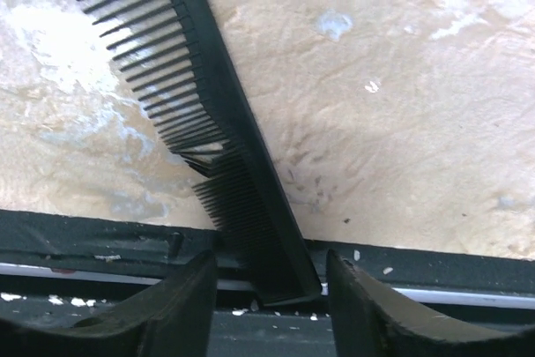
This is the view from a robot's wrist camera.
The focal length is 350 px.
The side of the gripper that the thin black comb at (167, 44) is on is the left.
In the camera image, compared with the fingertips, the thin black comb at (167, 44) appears higher.
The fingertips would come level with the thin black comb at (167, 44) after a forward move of 0.3 in.
